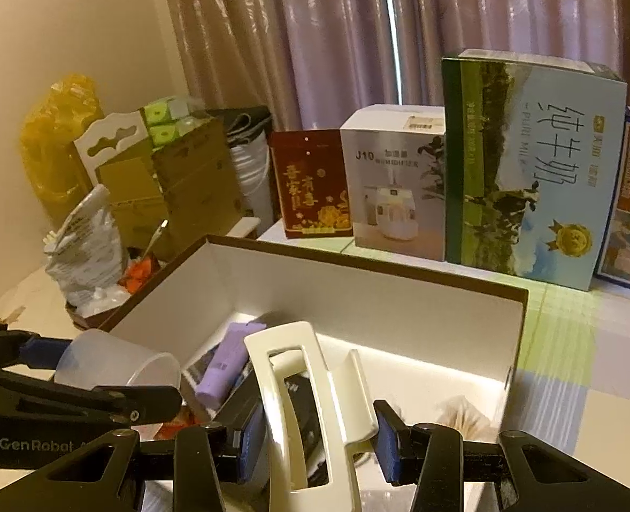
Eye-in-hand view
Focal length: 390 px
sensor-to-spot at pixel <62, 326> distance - 102.8 cm
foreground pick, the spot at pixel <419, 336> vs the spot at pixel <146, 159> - the spot at pixel <419, 336>
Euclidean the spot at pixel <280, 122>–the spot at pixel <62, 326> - 110.2 cm
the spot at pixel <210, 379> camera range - 35.7 cm
